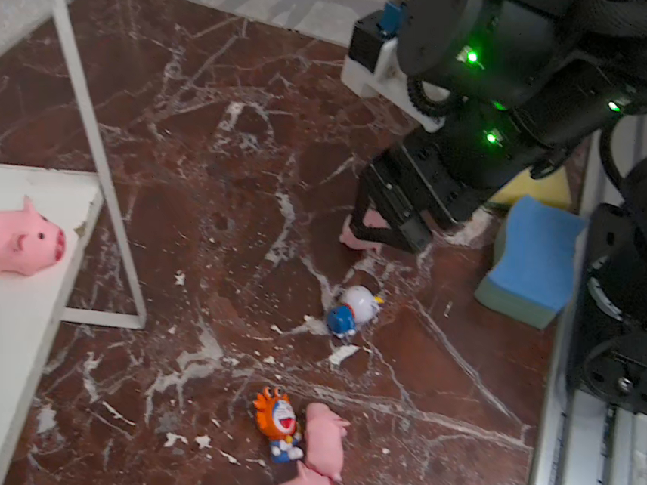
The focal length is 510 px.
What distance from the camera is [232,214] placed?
1.667 feet

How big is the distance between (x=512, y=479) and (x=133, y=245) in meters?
0.363

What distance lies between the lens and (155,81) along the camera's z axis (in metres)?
0.623

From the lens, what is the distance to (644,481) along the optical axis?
40.7 cm

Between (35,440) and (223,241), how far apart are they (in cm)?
23.0

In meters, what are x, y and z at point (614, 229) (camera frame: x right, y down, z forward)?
(0.262, -0.010, 0.535)

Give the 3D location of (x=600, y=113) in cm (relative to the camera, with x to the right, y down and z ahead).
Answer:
(13.6, -6.0, 29.2)

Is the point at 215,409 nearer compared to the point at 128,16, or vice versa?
the point at 215,409

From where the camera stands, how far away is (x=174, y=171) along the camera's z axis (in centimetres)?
53.3

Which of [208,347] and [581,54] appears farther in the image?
[208,347]

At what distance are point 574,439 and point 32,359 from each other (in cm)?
38.9

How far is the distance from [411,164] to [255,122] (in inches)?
11.36

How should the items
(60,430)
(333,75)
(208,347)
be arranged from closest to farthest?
(60,430) → (208,347) → (333,75)

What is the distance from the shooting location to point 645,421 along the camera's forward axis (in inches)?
17.13

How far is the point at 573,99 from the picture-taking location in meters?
0.292

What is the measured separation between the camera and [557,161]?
33.8 cm

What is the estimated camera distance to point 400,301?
18.61 inches

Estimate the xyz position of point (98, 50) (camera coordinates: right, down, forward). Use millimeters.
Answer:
(-305, -241, 648)

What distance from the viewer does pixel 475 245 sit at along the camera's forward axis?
20.65 inches

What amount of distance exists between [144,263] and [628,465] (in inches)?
16.18

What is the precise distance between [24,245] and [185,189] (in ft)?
0.960

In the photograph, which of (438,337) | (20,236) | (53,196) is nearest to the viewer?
(20,236)

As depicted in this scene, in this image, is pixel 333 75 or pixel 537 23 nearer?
pixel 537 23
